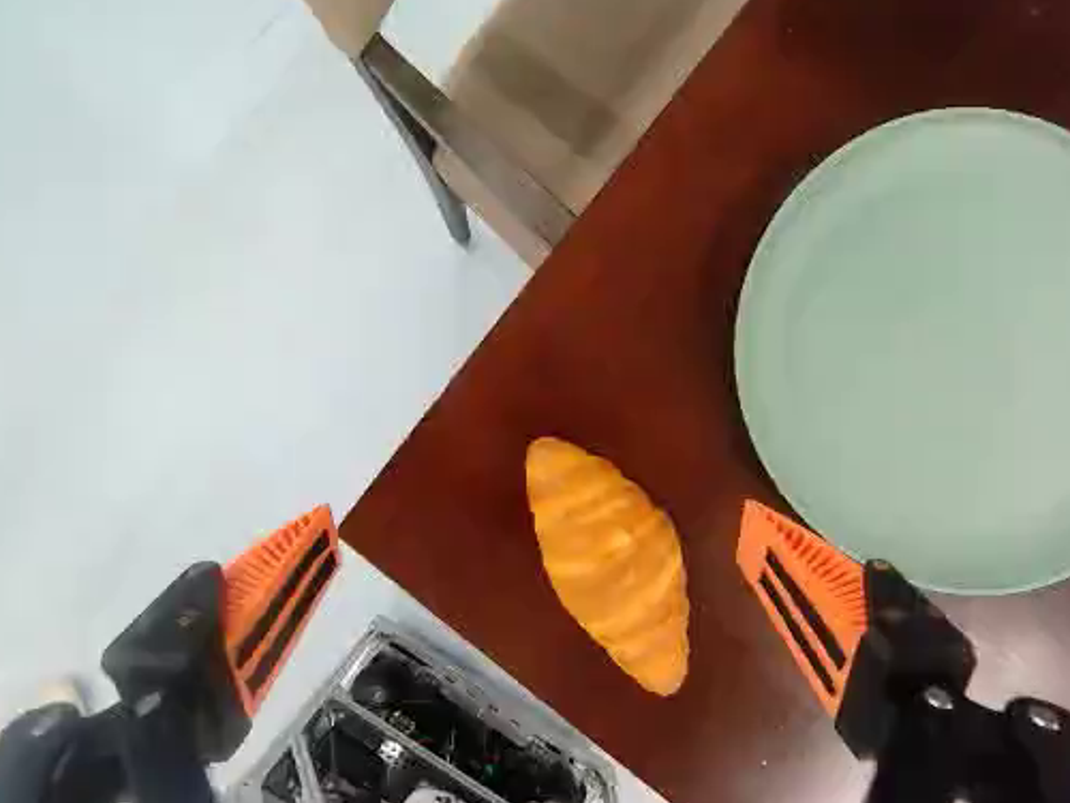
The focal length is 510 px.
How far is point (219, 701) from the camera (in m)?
0.114
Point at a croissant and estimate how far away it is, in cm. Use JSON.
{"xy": [610, 547], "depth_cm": 24.5}
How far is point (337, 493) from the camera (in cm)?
100.8
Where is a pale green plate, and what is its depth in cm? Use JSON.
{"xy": [968, 315], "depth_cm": 27.7}
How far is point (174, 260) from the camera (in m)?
1.025
